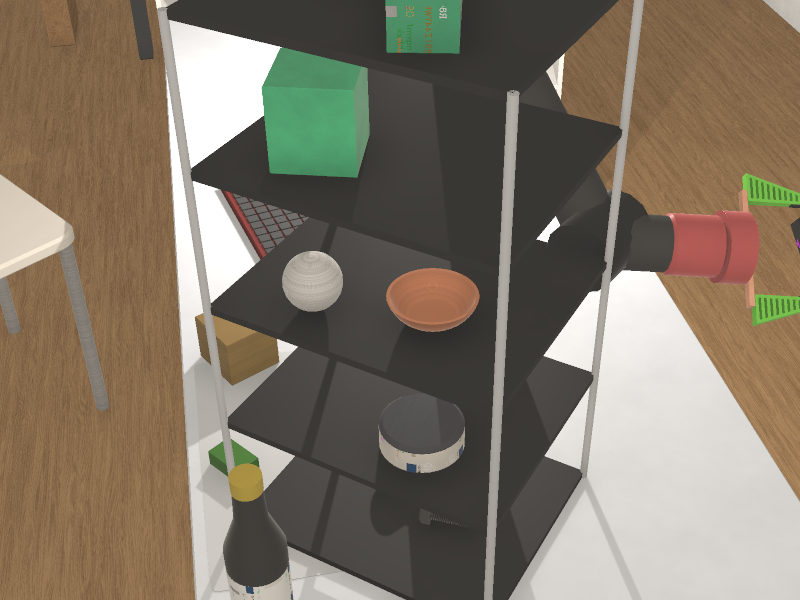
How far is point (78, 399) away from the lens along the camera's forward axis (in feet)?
8.23

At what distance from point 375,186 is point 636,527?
531 mm

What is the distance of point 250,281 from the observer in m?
1.11

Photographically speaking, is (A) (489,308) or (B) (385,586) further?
(B) (385,586)

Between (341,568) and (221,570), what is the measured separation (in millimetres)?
128

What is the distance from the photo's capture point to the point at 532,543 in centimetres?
122.4

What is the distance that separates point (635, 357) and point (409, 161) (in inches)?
23.71

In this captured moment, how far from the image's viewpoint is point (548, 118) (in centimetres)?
105.4

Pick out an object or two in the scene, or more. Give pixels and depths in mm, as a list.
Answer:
- can (421, 433): 1099 mm
- bowl (432, 299): 1075 mm

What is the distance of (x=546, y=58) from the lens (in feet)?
2.68

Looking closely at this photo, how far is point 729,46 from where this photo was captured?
12.740 ft

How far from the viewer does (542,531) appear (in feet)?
4.06

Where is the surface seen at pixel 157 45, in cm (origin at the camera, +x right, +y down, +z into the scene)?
(-84.6, -88.8, 396.1)

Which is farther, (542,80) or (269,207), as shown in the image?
(269,207)

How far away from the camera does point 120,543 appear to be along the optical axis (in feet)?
7.15

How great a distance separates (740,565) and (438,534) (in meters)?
0.32

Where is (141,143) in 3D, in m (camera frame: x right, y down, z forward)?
(-0.777, -0.470, 3.413)

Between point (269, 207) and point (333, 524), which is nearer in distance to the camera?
point (333, 524)
